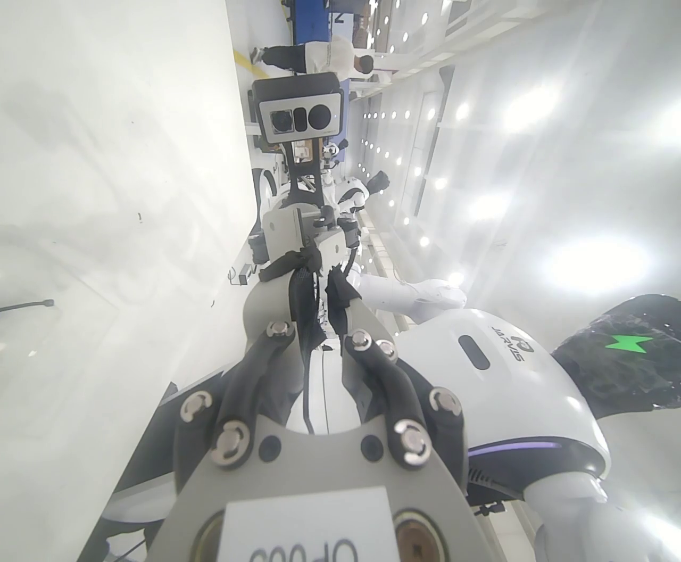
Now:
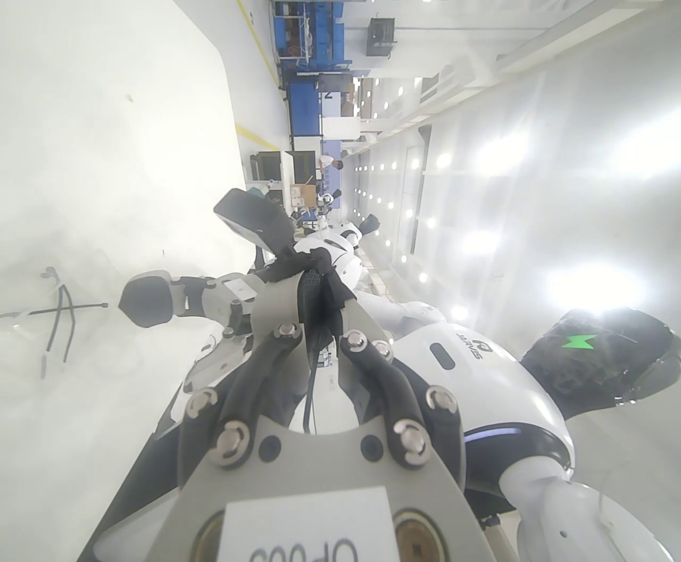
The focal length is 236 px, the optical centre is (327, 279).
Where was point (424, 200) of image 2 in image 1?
[435, 157]
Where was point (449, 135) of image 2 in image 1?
[473, 80]
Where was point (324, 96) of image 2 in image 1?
[335, 18]
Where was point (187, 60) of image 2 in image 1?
out of view
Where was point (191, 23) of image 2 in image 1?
out of view
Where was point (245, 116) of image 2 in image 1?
[239, 37]
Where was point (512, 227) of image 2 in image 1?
[524, 194]
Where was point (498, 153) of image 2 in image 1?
[525, 106]
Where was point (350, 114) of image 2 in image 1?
[363, 45]
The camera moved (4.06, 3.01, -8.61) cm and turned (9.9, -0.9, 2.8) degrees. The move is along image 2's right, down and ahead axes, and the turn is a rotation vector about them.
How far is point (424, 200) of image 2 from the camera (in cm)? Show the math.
Same point in image 1: (435, 157)
Lens distortion: small
Without the rotation = (435, 157) rotated by (-9.9, 0.9, -2.8) degrees = (427, 200)
Disparity in x = 427 − 424 = 3 px, too small to triangulate
Depth ≈ 590.3 cm
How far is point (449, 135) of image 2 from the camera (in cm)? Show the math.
Same point in image 1: (473, 80)
Lens distortion: small
Without the rotation = (473, 80) rotated by (-9.9, 0.9, -2.8) degrees = (453, 134)
Disparity in x = 453 − 449 = 4 px, too small to triangulate
Depth ≈ 510.0 cm
